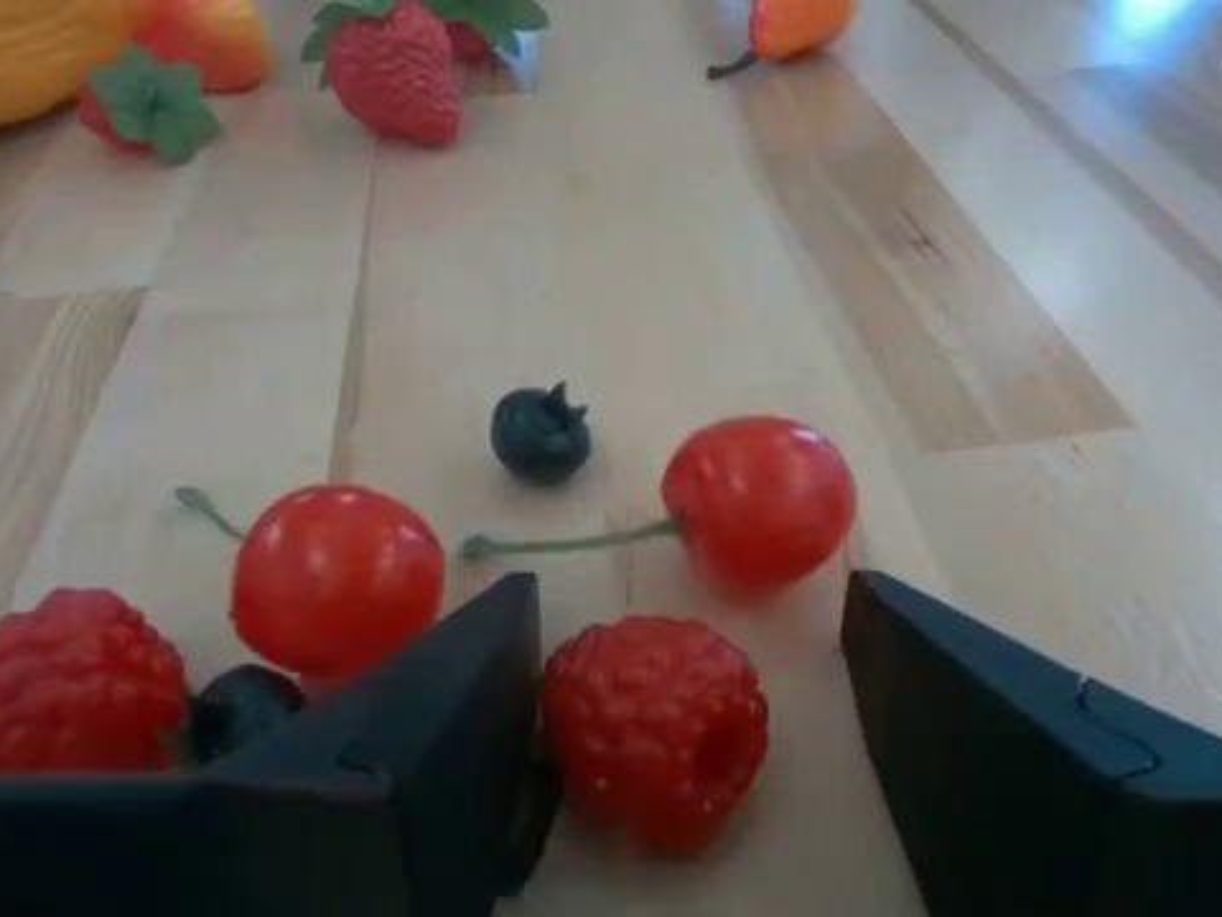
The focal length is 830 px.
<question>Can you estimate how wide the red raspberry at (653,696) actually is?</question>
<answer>About 25 mm.</answer>
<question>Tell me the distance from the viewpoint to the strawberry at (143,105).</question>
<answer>About 201 mm.</answer>
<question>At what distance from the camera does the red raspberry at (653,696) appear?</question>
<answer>About 86 mm.</answer>
